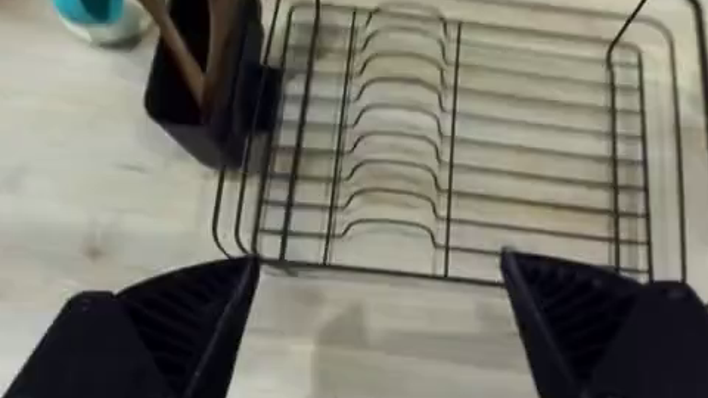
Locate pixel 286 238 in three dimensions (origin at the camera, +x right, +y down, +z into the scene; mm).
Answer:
(-62, 36, 502)

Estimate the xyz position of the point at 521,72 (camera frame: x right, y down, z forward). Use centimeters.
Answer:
(17.6, -13.2, 56.5)

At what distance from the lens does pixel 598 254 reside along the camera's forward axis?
19.93 inches

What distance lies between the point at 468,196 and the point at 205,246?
25.2 centimetres

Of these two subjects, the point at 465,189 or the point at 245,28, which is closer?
the point at 245,28

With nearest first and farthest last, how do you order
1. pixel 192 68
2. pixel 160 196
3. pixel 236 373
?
pixel 192 68 < pixel 236 373 < pixel 160 196

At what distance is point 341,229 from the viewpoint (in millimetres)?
506

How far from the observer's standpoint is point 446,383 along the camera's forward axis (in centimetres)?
46.9

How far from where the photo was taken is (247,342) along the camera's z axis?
474 mm

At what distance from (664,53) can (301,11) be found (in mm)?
395

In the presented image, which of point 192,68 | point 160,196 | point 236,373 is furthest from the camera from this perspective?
point 160,196

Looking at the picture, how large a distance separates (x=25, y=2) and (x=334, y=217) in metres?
0.390

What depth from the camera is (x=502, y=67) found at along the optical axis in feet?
1.858

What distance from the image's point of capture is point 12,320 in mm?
474

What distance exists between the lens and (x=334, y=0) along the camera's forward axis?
1.914 ft

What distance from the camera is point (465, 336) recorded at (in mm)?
482

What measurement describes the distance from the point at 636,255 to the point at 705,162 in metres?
0.133

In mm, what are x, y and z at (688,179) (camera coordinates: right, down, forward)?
(338, -20, 536)

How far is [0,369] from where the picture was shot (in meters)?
0.462

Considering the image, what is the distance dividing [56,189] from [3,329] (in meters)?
0.130

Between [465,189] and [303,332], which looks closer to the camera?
[303,332]

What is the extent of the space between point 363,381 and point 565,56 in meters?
0.395

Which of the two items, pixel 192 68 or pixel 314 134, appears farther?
pixel 314 134
